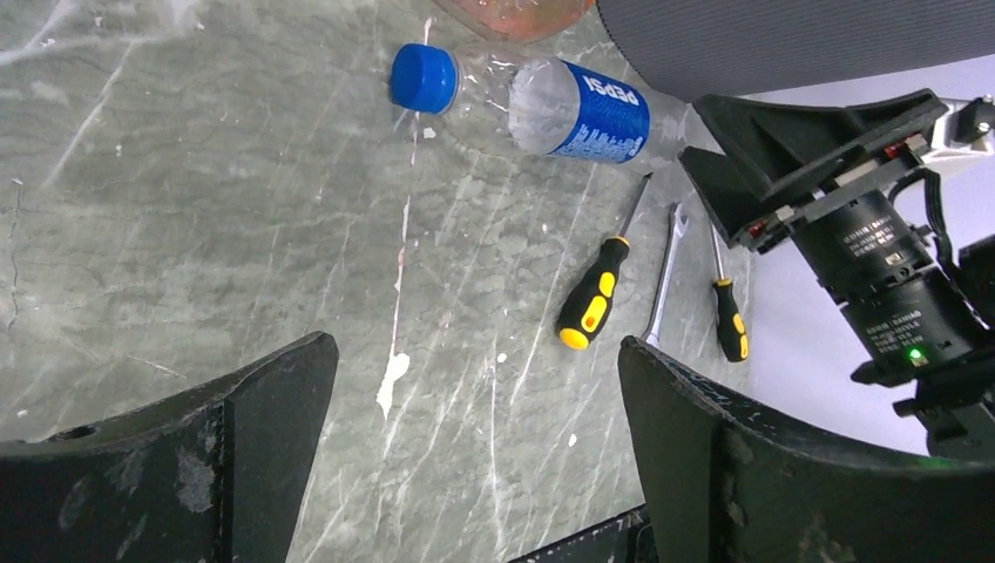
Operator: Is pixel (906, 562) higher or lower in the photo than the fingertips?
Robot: Lower
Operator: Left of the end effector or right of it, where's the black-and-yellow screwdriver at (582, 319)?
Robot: Right
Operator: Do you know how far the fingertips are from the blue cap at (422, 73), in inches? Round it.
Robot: About 6 in
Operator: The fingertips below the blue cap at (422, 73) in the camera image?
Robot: Yes
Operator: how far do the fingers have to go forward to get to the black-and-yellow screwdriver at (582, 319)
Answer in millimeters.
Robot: About 118 mm
